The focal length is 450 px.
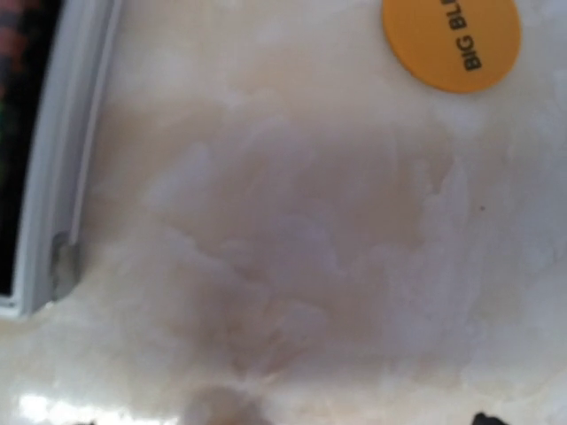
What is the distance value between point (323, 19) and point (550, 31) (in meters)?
0.083

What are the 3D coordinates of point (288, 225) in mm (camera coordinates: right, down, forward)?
(3, 4, 134)

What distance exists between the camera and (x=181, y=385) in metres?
0.132

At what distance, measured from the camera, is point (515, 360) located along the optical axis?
0.141 m

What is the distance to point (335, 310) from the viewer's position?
0.135 metres

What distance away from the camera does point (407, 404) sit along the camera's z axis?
13.8 cm

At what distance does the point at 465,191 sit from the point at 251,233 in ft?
0.226

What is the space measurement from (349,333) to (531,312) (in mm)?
65

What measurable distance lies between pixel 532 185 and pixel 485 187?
0.059 feet

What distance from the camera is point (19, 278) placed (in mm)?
96

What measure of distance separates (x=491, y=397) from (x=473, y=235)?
57 mm

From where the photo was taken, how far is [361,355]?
0.446ft

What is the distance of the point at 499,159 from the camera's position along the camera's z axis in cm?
13.9

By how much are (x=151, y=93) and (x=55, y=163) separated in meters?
0.041

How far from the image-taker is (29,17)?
9.3 centimetres

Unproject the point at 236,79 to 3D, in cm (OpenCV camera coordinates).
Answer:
(-1.3, -4.0, 13.2)

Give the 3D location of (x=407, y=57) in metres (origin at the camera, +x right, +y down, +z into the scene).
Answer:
(0.040, -0.048, 0.133)

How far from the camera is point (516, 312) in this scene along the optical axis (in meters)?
0.140
